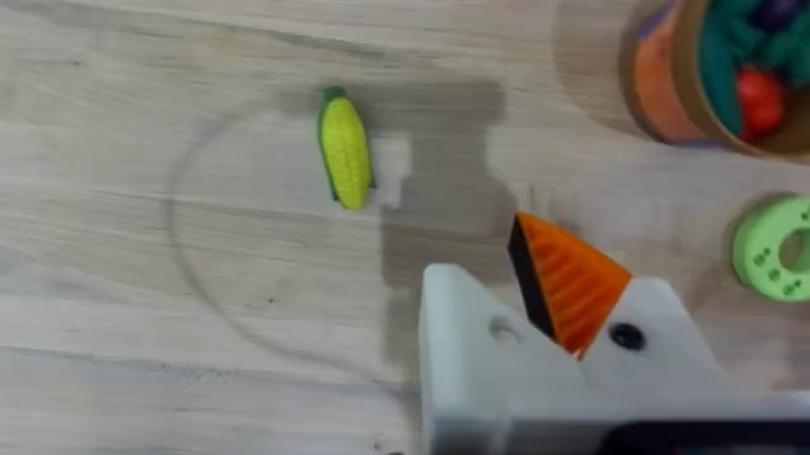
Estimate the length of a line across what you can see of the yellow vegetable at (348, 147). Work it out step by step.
Physical size ≈ 3.3 cm
Edge pixels: (323, 152), (366, 144)
Apparent size = √((366 − 323)² + (152 − 144)²) = 44 px
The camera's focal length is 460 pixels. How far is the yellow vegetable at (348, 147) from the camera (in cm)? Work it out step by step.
Distance = focal length × physical size ÷ apparent size = 460 × 3.3 ÷ 44 = 34.5 cm
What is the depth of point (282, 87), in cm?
37.4
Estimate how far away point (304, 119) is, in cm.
37.6
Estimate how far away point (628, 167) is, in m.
0.39
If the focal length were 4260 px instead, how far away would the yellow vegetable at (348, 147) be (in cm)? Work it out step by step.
Distance = focal length × physical size ÷ apparent size = 4260 × 3.3 ÷ 44 = 319.5 cm
